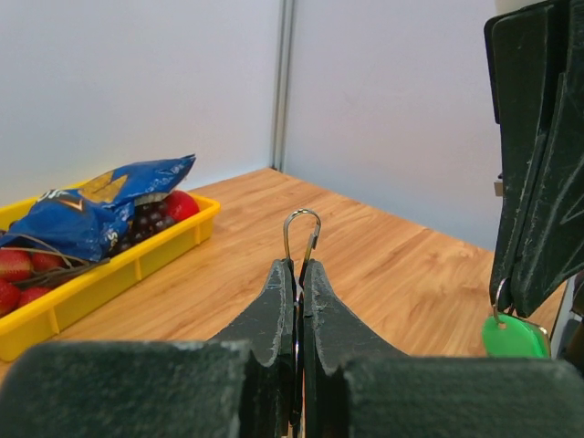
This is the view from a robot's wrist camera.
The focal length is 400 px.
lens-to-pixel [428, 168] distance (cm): 83
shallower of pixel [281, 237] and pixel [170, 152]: pixel [281, 237]
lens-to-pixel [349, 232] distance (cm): 75
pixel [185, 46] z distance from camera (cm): 77
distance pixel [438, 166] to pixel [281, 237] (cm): 37
